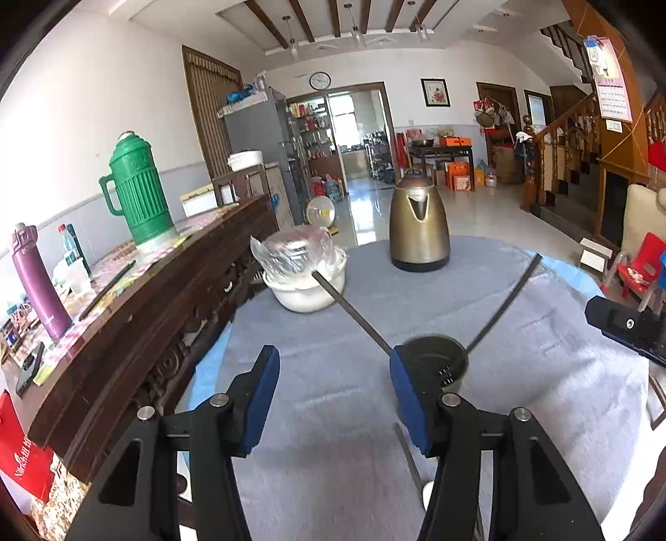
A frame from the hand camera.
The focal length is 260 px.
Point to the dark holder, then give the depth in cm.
(441, 366), 26.4 cm
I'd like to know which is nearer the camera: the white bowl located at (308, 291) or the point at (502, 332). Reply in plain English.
The point at (502, 332) is closer.
